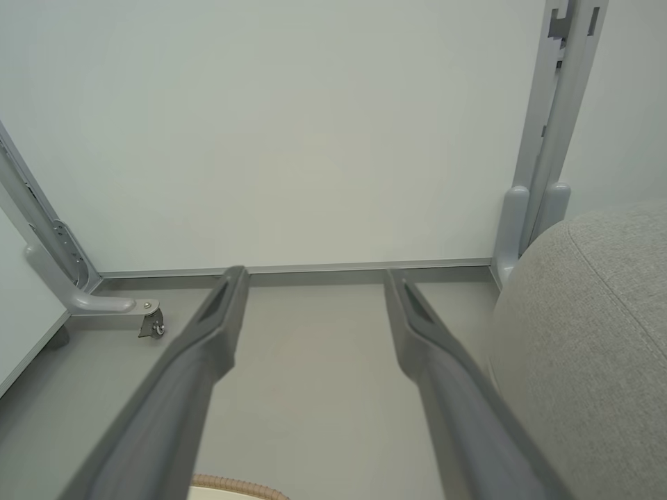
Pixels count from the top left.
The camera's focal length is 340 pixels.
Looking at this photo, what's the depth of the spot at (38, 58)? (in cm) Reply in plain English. The image puts the spot at (38, 58) at a depth of 56.5 cm.
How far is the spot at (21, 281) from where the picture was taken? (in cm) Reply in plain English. Relative to the camera, the spot at (21, 281) sits at a depth of 62.9 cm.
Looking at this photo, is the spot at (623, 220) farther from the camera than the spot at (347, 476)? no
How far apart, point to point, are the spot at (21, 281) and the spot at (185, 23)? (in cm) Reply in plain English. Measured in 3D, the distance from the spot at (21, 281) to the spot at (185, 23) is 59.5 cm.
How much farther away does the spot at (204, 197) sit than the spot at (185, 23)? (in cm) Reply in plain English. The spot at (204, 197) is farther from the camera than the spot at (185, 23) by 18.1 cm.
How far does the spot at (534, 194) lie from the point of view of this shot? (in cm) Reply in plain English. The spot at (534, 194) has a depth from the camera of 65.2 cm.
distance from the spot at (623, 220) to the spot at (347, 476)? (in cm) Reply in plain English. Going straight from the spot at (623, 220) to the spot at (347, 476) covers 47.0 cm.
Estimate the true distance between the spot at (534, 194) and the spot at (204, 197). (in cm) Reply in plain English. The spot at (204, 197) lies at a distance from the spot at (534, 194) of about 64.1 cm.
